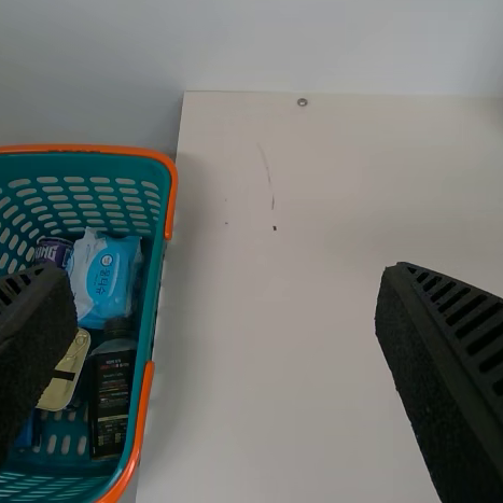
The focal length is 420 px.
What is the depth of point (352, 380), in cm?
42.1
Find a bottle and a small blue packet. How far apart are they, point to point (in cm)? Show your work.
Bottle: at (112, 360), depth ~ 50.0 cm
Small blue packet: at (102, 266), depth ~ 59.2 cm
Gap in the image plane ~ 11.5 cm
Depth gap = 59.2 - 50.0 = 9.2 cm
Straight-line distance = sqrt(gap in the image plane**2 + depth gap**2) = sqrt(11.5**2 + 9.2**2) = 14.7 cm
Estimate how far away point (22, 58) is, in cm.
55.6
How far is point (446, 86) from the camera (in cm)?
58.9
